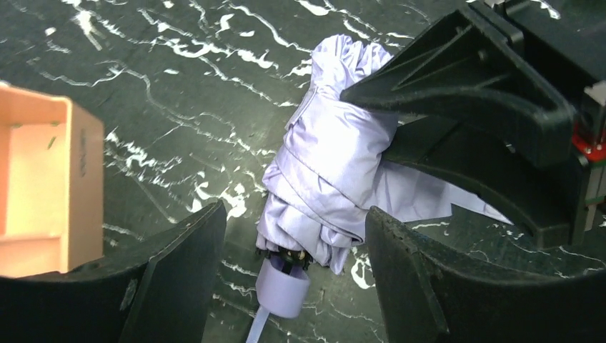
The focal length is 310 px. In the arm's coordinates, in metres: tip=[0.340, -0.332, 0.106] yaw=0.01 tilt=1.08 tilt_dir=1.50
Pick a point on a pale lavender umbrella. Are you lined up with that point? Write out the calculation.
Pale lavender umbrella: at (336, 157)
Spot straight below the gripper: (284, 215)
Gap right in the picture: about 0.027 m
Gap up in the picture: about 0.033 m
Picture right, in the arm's axes = (cos(yaw), sin(yaw)) = (cos(0.01), sin(0.01)) = (1.000, 0.010)
Picture up, in the arm's axes = (-sin(yaw), cos(yaw)) = (-0.010, 1.000)
Move = gap right * picture right + gap up * picture up = 0.027 * (1.000, 0.010) + 0.033 * (-0.010, 1.000) = (0.027, 0.033) m
Target = tip + move = (0.340, -0.332) + (0.027, 0.033) = (0.367, -0.299) m
Distance to move = sqrt(0.027^2 + 0.033^2) = 0.043 m
Lined up (within 0.02 m)? 0.043 >= 0.02, so no
